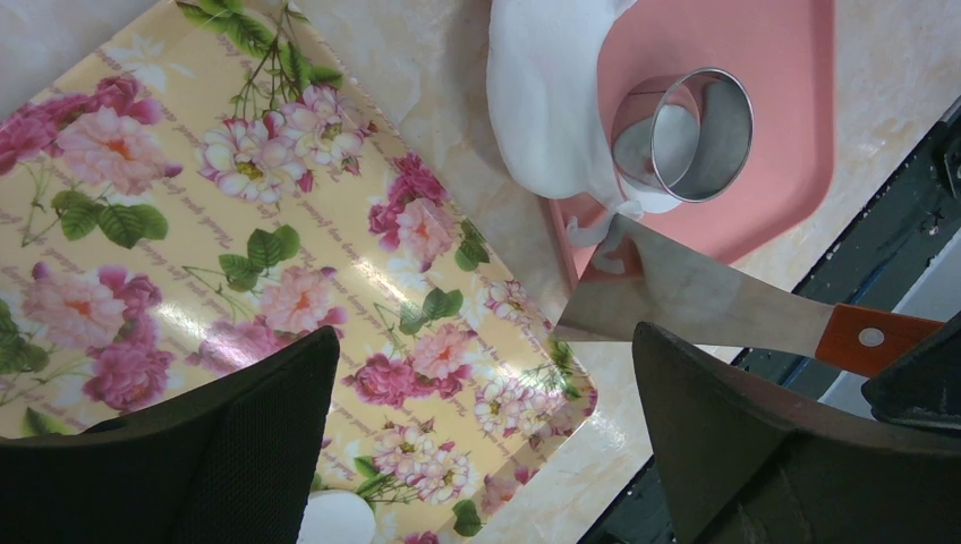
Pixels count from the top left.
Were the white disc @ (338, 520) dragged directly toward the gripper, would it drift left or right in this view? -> Right
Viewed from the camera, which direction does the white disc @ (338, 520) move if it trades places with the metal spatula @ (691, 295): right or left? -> Right
